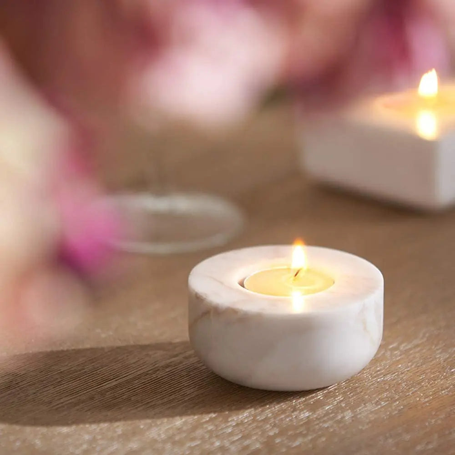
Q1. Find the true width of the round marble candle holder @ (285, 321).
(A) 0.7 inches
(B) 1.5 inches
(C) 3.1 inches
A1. (C)

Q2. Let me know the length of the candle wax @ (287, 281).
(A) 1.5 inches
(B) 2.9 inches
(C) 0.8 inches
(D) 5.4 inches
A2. (A)

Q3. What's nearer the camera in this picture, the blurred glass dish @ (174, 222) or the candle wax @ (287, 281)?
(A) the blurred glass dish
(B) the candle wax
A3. (B)

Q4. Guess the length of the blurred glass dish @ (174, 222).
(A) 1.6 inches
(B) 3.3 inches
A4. (B)

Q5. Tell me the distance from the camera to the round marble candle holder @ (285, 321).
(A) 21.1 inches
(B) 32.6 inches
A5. (A)

